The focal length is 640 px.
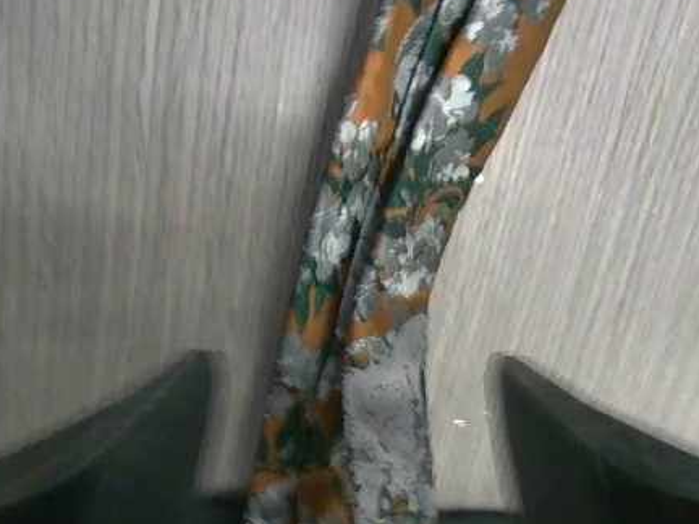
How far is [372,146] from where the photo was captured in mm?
164

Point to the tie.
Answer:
(390, 301)

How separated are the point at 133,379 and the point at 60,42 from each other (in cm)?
8.9

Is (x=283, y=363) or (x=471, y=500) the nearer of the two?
(x=283, y=363)

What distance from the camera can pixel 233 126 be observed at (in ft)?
0.545

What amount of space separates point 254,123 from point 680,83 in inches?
4.96

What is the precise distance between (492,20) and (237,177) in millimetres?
76

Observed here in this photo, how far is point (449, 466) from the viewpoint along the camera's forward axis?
21.0 cm

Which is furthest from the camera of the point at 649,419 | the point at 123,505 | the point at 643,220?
the point at 649,419

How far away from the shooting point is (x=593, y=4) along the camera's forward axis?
176mm

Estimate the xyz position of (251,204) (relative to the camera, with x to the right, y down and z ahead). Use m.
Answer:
(-0.026, -0.015, 0.173)

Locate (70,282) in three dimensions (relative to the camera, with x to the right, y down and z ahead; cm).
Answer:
(-7.3, 0.5, 16.8)

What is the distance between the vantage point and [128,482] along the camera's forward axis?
0.087 metres

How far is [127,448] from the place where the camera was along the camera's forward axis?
87 mm

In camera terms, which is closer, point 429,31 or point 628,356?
point 429,31

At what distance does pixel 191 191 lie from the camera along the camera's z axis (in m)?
0.169

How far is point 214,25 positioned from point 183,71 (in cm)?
1.4

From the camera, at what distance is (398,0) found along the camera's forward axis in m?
0.156
